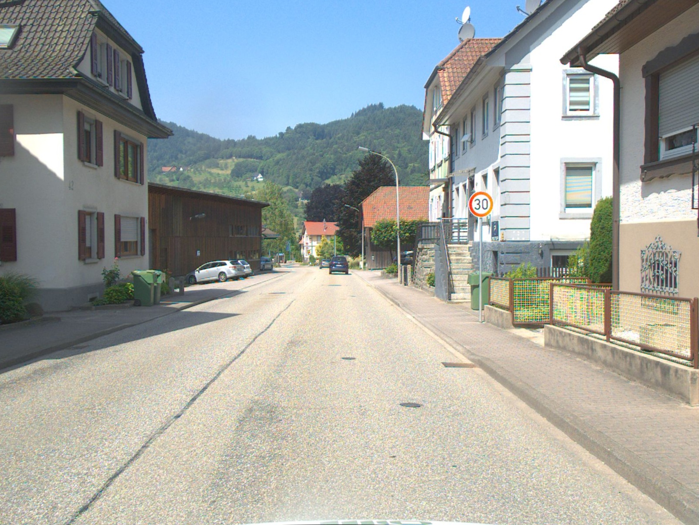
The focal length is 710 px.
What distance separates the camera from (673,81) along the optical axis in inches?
400

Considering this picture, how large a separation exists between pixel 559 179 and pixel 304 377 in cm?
1367

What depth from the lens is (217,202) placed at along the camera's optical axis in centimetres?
6360

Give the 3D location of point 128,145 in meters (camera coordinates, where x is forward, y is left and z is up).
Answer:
(27.28, 8.61, 4.32)

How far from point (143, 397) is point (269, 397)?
139 centimetres

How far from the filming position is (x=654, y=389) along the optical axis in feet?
25.2

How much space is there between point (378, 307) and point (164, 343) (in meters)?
10.6

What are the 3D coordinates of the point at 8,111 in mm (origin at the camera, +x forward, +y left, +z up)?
(20796, 10141, 4283)

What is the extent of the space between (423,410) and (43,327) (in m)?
10.7

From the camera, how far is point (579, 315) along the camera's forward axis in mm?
10546

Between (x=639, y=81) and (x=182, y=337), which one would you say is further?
(x=182, y=337)

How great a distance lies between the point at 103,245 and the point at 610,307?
18988 mm

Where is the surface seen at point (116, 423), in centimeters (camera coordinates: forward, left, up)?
(662, 219, -144)

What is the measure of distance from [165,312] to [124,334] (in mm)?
5732

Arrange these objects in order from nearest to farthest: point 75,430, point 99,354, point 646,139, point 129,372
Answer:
point 75,430
point 129,372
point 646,139
point 99,354

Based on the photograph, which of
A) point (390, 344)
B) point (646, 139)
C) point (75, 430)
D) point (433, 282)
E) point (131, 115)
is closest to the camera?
point (75, 430)

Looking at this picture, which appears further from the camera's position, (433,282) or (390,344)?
(433,282)

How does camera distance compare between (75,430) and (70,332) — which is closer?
(75,430)

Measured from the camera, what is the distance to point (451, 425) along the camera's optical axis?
6.57 m

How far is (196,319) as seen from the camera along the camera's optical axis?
18338mm

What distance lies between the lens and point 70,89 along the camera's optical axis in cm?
2030

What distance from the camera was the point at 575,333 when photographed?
10440 mm

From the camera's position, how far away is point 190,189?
54834 millimetres
